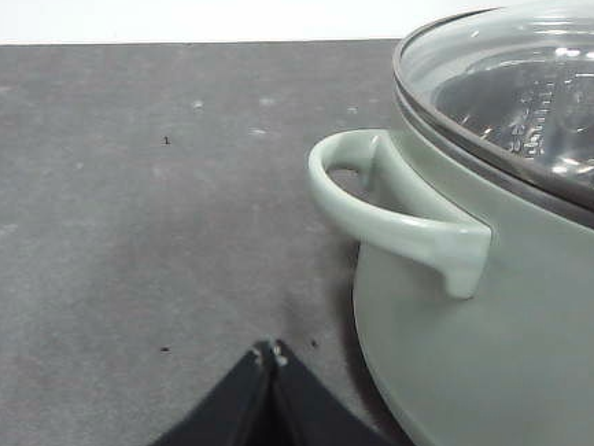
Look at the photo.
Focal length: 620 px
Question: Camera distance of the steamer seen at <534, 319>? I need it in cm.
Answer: 18 cm

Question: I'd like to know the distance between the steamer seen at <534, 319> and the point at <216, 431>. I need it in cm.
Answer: 12 cm

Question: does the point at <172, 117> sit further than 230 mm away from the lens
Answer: yes

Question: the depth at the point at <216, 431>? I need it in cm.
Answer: 9 cm

